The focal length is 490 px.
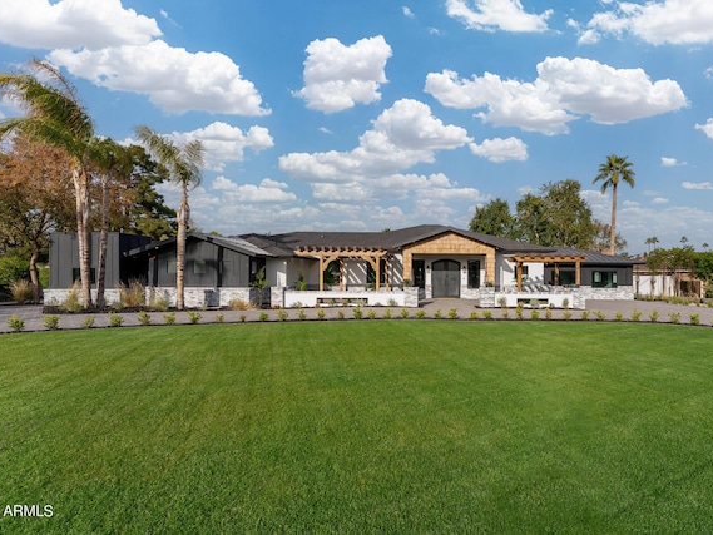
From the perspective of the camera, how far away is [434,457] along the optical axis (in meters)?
5.28

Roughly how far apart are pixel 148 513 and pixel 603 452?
15.4 feet

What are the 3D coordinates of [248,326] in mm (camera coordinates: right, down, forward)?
(-3416, 1873, 15554)

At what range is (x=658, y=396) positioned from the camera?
7.53 metres

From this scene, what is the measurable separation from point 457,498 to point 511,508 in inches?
18.6

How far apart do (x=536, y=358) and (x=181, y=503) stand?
8112mm

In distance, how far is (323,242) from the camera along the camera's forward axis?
31375 millimetres

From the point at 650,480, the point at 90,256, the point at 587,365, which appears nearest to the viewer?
the point at 650,480

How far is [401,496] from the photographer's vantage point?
175 inches

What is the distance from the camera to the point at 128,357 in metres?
10.2

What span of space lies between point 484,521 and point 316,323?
1258 centimetres

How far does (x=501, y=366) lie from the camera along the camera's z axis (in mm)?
9547

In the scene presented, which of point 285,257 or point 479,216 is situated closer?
point 285,257

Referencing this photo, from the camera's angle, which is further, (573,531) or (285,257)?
(285,257)

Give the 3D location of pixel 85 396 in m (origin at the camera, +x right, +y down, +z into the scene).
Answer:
(-4.03, 1.92, 7.35)

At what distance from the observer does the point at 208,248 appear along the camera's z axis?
960 inches

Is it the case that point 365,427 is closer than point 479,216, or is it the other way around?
point 365,427

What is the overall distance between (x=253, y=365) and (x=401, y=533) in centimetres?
614

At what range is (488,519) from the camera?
4076 mm

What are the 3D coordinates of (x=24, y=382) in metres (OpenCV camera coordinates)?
(-5.44, 1.89, 8.11)

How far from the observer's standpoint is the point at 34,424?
6169mm

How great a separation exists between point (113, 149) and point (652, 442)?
22.5m

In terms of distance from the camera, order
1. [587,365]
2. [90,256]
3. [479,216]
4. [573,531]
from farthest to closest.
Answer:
1. [479,216]
2. [90,256]
3. [587,365]
4. [573,531]
